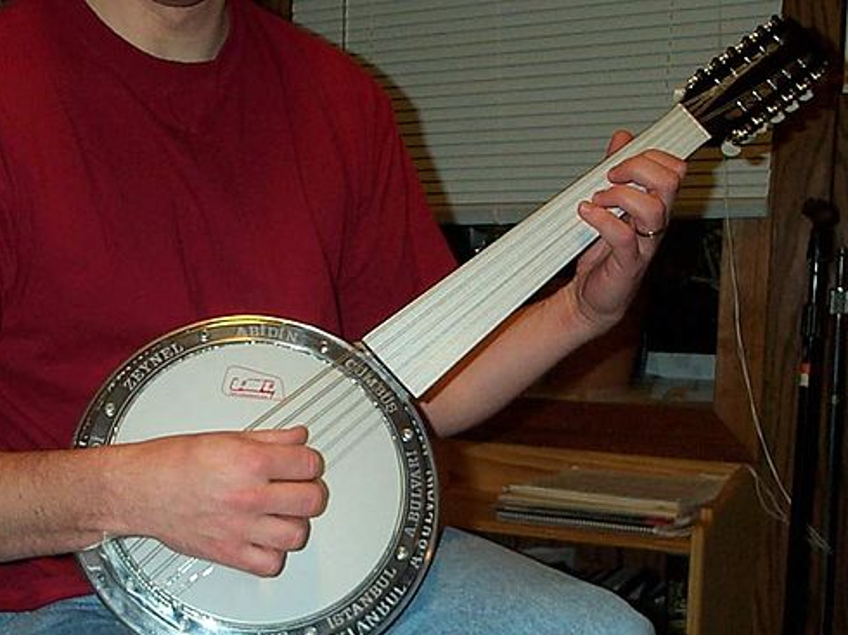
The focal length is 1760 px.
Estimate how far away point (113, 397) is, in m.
1.282
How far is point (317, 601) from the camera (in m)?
1.278
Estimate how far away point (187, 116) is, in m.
1.463
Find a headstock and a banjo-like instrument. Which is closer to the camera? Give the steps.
Headstock: pixel (755, 82), depth ≈ 153.7 cm
Banjo-like instrument: pixel (367, 412), depth ≈ 132.4 cm
Comparison: 132.4 < 153.7
Closer to the camera: banjo-like instrument
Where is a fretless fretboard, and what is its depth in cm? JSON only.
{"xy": [506, 272], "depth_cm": 142.6}
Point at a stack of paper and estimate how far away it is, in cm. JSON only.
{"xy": [611, 499], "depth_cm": 215.2}
